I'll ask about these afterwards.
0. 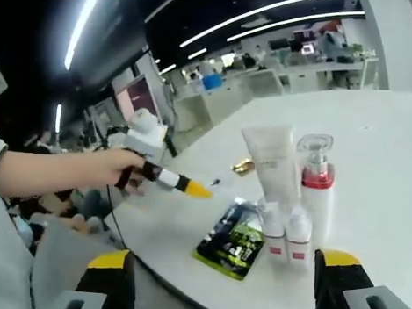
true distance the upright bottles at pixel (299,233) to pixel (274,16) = 5.13 metres.
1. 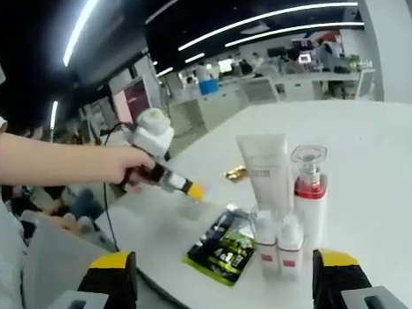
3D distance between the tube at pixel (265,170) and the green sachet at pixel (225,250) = 0.17 metres.
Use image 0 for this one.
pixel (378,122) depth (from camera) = 0.41 metres.
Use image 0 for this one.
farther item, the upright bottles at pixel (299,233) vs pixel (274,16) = Pixel (274,16).
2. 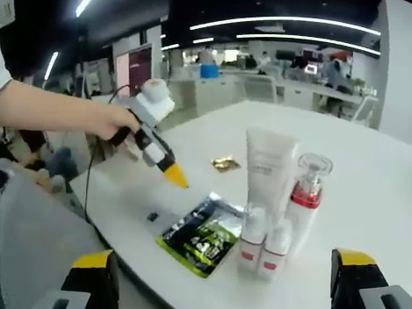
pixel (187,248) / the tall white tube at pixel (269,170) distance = 0.18 metres.
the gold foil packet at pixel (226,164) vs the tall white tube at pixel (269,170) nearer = The tall white tube.
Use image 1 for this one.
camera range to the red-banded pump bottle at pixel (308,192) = 0.18 metres.
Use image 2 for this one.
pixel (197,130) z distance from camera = 0.77 metres.
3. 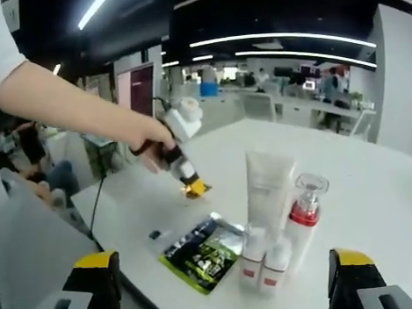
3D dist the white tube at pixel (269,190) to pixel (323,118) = 3.58 metres.
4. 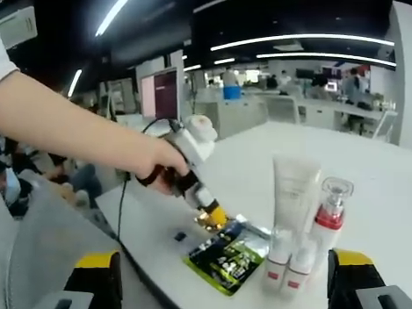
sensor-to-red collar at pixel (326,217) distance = 0.17 metres.
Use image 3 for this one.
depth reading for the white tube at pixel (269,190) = 0.21 metres.
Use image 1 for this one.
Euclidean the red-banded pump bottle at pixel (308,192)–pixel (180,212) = 0.33 metres.
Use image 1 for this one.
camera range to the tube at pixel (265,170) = 0.21 metres.
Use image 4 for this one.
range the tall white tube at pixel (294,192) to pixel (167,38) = 0.65 metres.
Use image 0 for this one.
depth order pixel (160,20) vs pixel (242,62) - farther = Pixel (242,62).
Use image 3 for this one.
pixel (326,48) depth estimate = 3.41 metres.
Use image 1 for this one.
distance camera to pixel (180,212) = 0.44 metres.
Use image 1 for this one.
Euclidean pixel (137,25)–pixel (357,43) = 5.17 metres.
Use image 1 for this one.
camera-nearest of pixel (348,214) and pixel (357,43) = Pixel (348,214).
